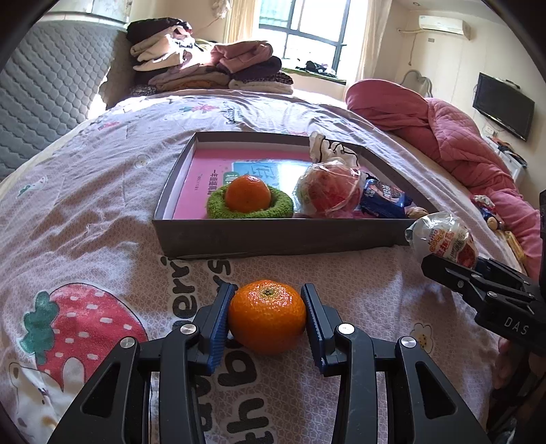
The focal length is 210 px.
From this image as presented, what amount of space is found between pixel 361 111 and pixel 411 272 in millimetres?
849

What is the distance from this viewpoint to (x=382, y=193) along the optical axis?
0.691ft

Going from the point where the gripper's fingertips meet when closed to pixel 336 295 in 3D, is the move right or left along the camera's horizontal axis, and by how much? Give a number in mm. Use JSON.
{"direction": "right", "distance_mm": 48}

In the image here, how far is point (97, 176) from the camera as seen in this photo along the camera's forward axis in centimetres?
20.4

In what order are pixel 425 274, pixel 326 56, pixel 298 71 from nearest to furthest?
pixel 425 274 < pixel 298 71 < pixel 326 56

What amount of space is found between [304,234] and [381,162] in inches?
9.97

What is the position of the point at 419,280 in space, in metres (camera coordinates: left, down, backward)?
(-0.140, 0.043, -0.157)

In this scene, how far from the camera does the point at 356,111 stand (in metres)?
0.756

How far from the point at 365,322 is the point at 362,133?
0.606m

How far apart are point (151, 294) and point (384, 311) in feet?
0.538

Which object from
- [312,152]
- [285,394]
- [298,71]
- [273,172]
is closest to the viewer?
[285,394]

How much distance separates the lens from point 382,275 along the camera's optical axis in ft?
0.512

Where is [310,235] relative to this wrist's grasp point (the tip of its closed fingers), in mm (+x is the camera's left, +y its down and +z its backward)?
(-31, -34, -28)

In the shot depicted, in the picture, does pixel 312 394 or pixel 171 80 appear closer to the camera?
pixel 312 394

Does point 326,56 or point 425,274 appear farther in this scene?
point 326,56

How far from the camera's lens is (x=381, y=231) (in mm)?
170

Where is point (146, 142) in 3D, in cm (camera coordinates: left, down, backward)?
(22.4, -16.7, -30.8)

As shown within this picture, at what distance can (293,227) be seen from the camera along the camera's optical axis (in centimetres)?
15.0

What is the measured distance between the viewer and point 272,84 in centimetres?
99.3

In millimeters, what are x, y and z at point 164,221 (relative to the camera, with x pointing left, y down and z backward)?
(71, -8, -130)

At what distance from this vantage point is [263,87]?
38.47 inches

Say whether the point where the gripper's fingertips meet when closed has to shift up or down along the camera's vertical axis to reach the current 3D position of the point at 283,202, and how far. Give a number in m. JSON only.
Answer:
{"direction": "up", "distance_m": 0.061}

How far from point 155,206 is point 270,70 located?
1.185 metres

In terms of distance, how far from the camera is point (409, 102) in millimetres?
621

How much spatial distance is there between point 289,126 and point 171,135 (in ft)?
0.912

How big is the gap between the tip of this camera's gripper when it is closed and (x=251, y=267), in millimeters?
27

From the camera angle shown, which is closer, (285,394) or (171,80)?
(285,394)
